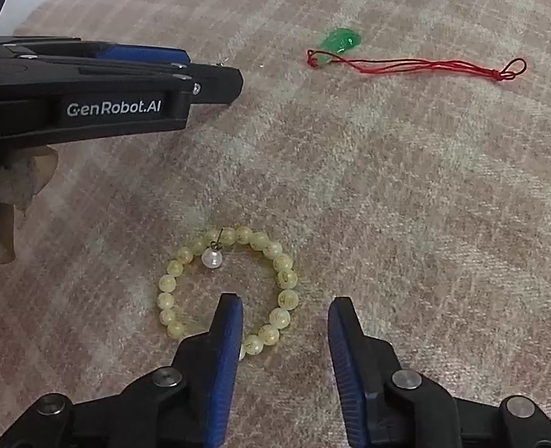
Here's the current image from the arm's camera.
distant one of the surface at (508, 6), the surface at (198, 22):
surface at (198, 22)
camera depth of the surface at (196, 422) (cm):
6
nearer to lens (the surface at (54, 221) / the surface at (197, 277)):
surface at (197, 277)
the surface at (197, 277) to the surface at (198, 22) straight line (cm):
17
